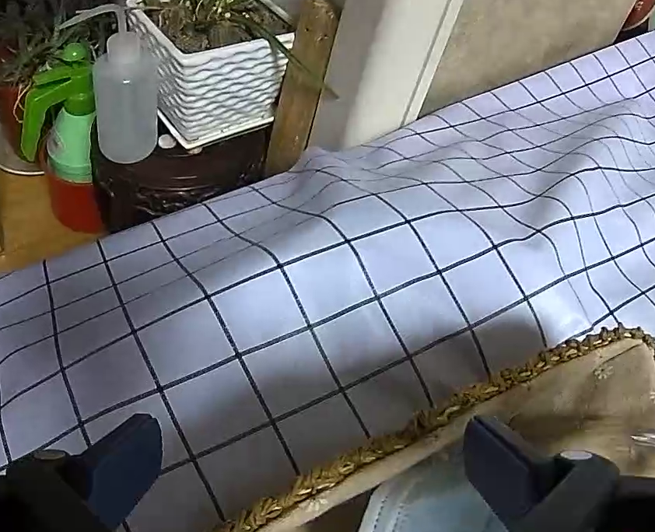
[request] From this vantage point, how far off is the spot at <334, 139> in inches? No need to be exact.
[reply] The spot at <334, 139> sits about 20 inches away.
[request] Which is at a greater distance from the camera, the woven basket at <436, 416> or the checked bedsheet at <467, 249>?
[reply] The checked bedsheet lies farther out.
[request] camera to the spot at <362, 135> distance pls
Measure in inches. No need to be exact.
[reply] Close to 20 inches.
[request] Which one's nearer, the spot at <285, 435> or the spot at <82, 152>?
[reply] The closer one is the spot at <285, 435>.
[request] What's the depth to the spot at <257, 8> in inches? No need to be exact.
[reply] It's about 21 inches away.
